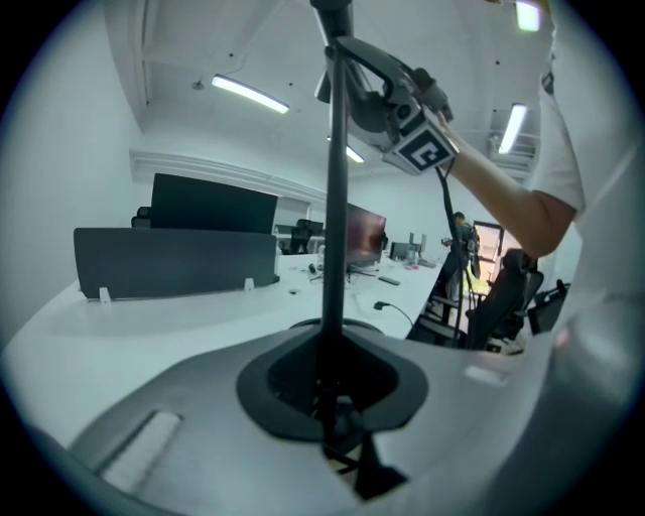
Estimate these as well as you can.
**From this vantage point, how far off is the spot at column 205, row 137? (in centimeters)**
230.9 cm or so.

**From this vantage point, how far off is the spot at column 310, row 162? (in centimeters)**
434.7 cm or so.

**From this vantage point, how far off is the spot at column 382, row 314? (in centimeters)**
58.9 cm or so.

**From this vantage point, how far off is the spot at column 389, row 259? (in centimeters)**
207.8 cm or so.

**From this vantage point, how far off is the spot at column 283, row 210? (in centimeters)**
435.2 cm or so.

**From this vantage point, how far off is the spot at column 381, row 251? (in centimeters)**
134.9 cm or so.

